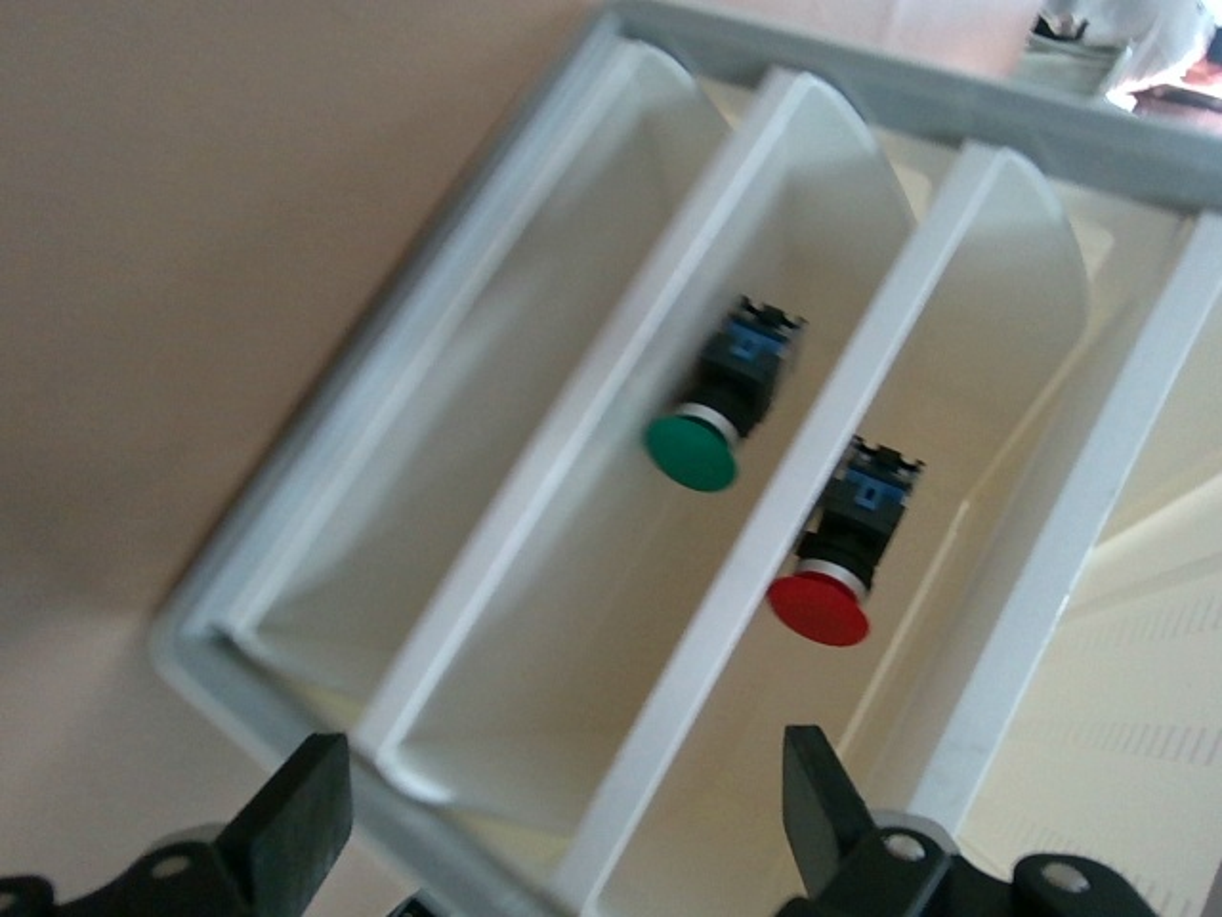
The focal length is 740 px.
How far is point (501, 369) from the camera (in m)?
0.288
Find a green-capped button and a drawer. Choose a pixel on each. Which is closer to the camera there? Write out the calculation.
Green-capped button: pixel (716, 402), depth ≈ 27.6 cm
Drawer: pixel (965, 480), depth ≈ 42.7 cm
Depths: 27.6 < 42.7
Closer to the camera: green-capped button
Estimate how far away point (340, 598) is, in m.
0.266
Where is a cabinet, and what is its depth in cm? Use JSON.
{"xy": [212, 652], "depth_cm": 23.1}
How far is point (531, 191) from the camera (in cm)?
26.2
